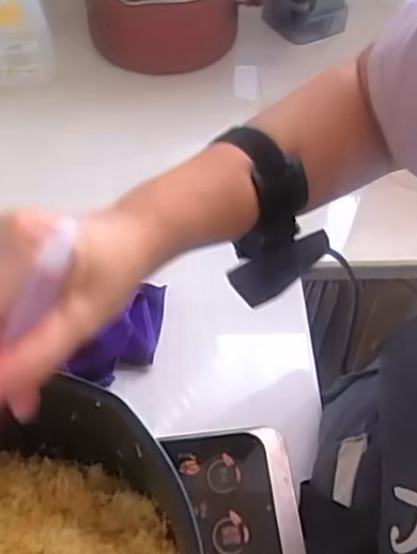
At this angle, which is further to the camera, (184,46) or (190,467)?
(184,46)

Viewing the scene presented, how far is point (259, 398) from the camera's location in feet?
6.949

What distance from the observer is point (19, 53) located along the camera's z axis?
78.3 centimetres

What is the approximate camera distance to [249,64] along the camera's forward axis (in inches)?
37.65

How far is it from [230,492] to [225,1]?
2.036ft

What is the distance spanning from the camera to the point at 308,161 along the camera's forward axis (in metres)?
0.377

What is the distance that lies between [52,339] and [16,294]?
1.04 inches

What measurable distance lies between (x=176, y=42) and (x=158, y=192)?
550 millimetres

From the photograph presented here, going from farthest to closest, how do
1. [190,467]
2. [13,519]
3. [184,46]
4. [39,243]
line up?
[184,46], [190,467], [13,519], [39,243]

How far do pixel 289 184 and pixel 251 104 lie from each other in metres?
0.661

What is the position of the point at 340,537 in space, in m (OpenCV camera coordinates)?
(0.081, 0.156, 0.391)

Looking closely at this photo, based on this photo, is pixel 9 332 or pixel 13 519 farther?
pixel 13 519

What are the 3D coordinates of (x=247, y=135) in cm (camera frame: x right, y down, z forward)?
(2.5, -9.2, 37.8)

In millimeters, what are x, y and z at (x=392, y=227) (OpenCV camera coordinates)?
(227, -62, 730)

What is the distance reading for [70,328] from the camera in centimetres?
28.6

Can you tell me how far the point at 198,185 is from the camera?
348 mm

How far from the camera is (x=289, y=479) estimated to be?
1.475ft

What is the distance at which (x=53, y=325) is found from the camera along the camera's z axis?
0.283 meters

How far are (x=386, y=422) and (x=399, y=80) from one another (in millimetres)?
183

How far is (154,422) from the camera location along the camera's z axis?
2012mm

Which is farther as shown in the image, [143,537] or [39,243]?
[143,537]

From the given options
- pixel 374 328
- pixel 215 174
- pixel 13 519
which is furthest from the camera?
pixel 374 328

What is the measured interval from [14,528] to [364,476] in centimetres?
21.4
